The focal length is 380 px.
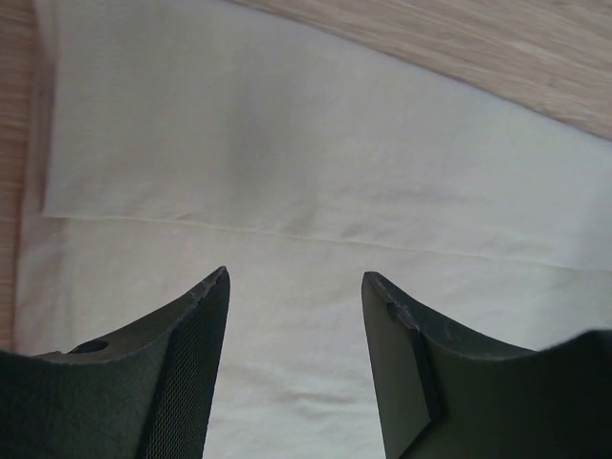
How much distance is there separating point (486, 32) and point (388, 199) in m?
0.106

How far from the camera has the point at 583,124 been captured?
0.249 metres

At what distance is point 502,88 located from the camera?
0.221 meters

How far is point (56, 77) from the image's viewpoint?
6.20 inches

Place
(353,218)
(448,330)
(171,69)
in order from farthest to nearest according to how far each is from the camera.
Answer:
1. (353,218)
2. (171,69)
3. (448,330)

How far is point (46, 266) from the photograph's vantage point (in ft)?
0.606

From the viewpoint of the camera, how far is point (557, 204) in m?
0.268

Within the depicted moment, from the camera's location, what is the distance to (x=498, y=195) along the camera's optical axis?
25.0cm

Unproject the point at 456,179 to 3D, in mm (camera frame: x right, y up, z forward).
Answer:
(94, 33, 235)

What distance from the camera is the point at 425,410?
7.7 centimetres

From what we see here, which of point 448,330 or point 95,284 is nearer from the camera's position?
point 448,330

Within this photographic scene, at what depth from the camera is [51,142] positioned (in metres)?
0.166

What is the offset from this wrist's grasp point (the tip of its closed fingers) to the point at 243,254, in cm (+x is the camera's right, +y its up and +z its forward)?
(-3.3, 0.5, 6.4)

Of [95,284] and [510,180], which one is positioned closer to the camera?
[95,284]

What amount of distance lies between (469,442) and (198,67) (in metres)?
0.174

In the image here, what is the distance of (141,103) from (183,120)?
0.019 m

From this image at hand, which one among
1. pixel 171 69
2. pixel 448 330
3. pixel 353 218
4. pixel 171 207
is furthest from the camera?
pixel 353 218

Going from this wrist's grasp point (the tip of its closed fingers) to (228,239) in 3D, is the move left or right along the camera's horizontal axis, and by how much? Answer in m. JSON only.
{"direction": "left", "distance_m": 0.040}

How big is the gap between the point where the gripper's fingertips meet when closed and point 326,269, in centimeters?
8.5

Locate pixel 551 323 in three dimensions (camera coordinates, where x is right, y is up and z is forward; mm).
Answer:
(210, -79, 319)

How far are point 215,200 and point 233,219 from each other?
0.015 meters

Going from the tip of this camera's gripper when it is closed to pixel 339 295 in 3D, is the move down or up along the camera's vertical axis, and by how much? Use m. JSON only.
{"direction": "down", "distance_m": 0.023}

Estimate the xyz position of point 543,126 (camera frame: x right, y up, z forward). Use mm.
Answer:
(153, 68, 240)

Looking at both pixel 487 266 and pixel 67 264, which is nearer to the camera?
pixel 67 264

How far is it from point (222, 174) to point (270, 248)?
0.166 feet

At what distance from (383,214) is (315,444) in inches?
7.50

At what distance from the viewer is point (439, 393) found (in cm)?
7.0
